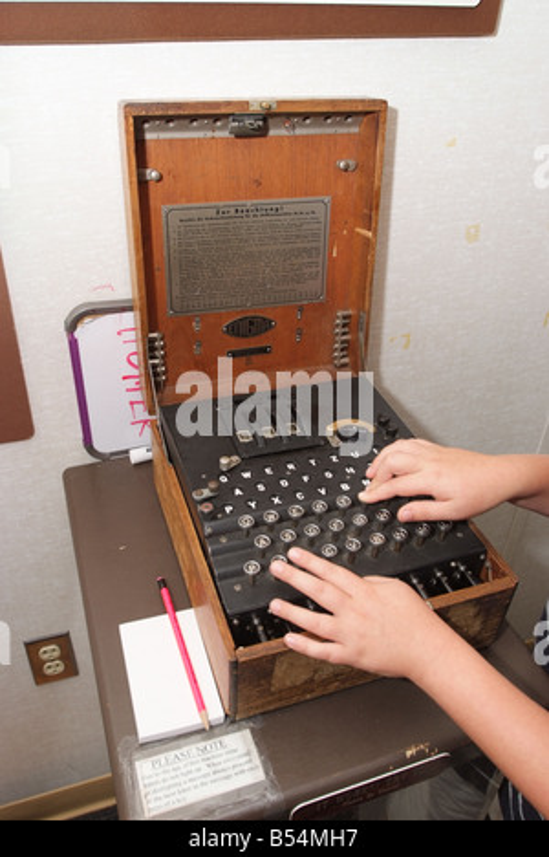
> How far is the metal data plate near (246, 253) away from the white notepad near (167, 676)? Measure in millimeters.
401 mm
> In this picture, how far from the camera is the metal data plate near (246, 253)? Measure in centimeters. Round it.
86 cm
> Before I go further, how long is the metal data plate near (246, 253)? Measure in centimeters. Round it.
16 cm
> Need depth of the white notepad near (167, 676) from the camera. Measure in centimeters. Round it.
74 cm
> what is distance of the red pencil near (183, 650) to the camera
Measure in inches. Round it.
30 in
